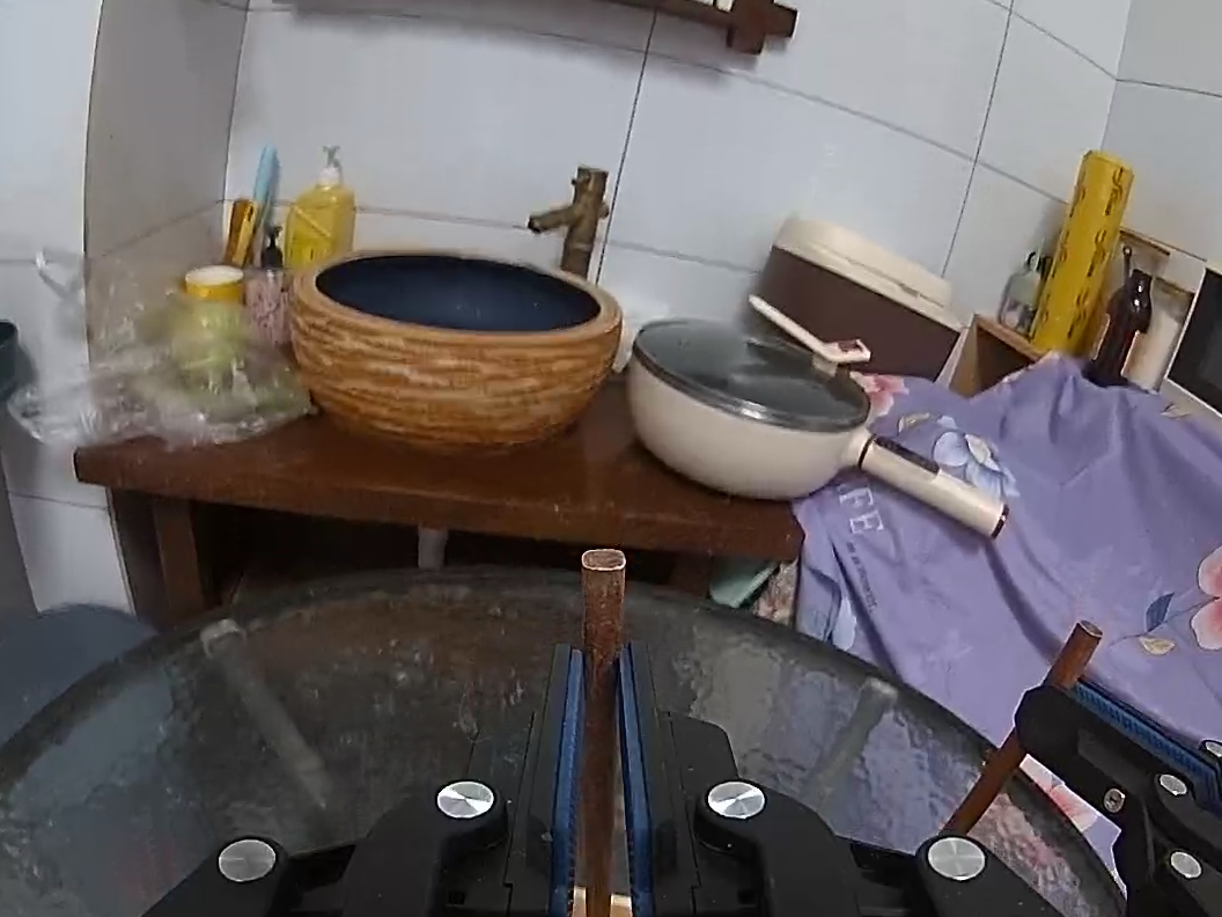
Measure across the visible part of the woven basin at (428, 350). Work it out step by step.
Physical size ≈ 33.9 cm
Edges: (294, 350), (616, 350)
Apparent size = 616 - 294 = 322 px
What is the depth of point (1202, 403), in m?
0.740
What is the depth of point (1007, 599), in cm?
69.6
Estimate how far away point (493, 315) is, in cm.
91.4
